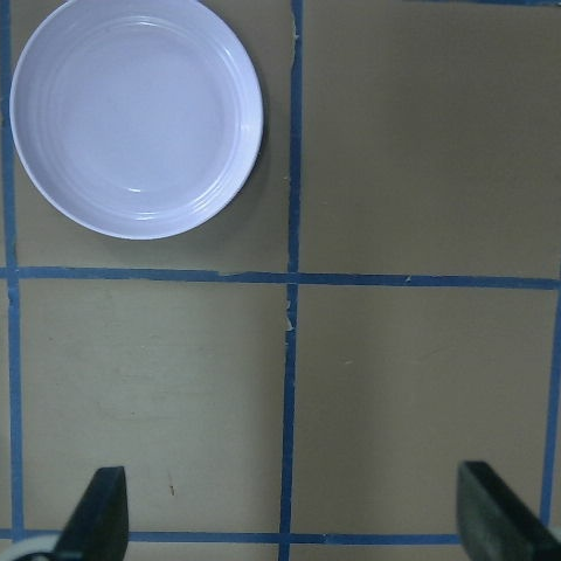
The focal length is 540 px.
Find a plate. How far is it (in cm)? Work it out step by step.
Location: (138, 111)
Edge pixels: (11, 119), (262, 119)
Apparent size = 262 - 11 = 251 px
Real size ≈ 20.3 cm
Distance = focal length × real size / apparent size = 540 × 20.3 / 251 = 43.7 cm
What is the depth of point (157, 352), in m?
0.48
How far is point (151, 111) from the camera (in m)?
0.45
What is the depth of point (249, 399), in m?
0.49
